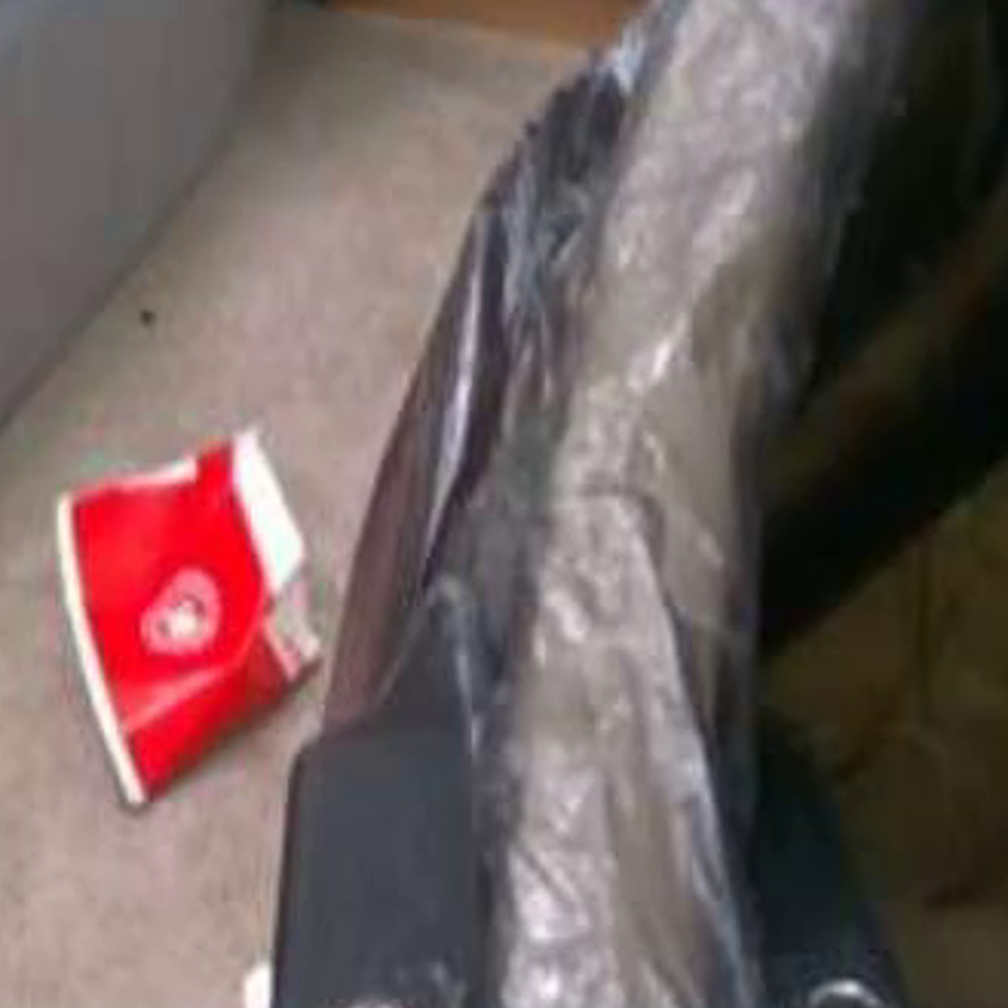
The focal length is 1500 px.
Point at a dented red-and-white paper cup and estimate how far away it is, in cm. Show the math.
Location: (188, 611)
Edges: (144, 473), (233, 728)
Size in pixels = √((233 - 144)² + (728 - 473)²) = 270 px
True size ≈ 12.4 cm
Distance from the camera = focal length × true size / size in pixels = 1500 × 12.4 / 270 = 68.9 cm
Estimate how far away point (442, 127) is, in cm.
108.7
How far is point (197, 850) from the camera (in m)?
0.605
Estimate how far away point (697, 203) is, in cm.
12.4
